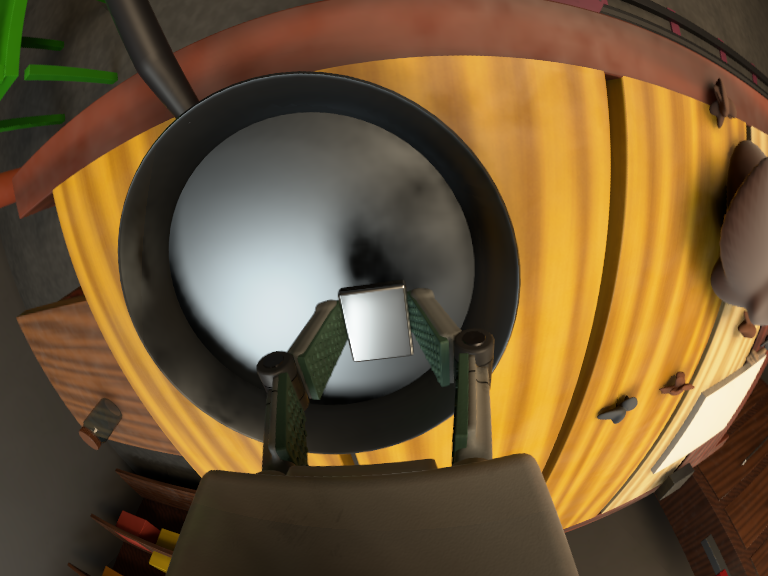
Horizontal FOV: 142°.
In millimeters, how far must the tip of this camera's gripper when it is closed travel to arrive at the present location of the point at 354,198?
71

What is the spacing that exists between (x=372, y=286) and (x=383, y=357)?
0.043 m

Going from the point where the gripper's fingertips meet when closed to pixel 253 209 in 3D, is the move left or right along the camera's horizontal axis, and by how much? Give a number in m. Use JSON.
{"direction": "left", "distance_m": 0.074}

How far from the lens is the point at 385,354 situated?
169mm

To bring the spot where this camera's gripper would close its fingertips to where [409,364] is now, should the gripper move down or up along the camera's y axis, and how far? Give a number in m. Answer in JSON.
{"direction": "down", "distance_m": 0.037}

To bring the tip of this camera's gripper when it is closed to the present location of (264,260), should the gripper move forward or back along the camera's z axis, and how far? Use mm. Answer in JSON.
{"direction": "forward", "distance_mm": 26}

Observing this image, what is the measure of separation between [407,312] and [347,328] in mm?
33

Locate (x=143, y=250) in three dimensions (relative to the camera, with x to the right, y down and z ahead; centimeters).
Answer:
(-15.4, -2.4, 15.5)

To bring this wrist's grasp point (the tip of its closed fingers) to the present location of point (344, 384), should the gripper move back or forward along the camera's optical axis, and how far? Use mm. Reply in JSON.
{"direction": "forward", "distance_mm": 69}

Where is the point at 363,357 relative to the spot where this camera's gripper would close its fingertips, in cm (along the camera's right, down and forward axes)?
(-0.8, 2.0, 1.2)

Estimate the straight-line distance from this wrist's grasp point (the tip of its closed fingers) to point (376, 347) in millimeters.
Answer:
17

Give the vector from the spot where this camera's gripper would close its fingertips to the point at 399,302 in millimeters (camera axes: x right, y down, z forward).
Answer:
(12, -11, -2)

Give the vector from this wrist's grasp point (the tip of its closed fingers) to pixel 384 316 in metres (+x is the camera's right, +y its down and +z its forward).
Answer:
(0.004, -0.004, 0.001)

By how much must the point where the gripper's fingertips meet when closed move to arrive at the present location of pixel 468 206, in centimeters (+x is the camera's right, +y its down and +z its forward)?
(5.0, -6.3, 0.4)

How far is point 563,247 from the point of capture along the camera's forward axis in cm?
18.7

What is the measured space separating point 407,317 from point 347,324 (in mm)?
32

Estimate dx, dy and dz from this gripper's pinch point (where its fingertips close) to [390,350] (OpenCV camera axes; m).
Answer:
(0.007, 0.016, 0.011)

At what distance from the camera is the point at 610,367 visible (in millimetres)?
237

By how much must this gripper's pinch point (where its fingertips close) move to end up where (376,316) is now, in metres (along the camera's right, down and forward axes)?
(0.000, -0.004, 0.001)

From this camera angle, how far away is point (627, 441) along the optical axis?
0.999 feet
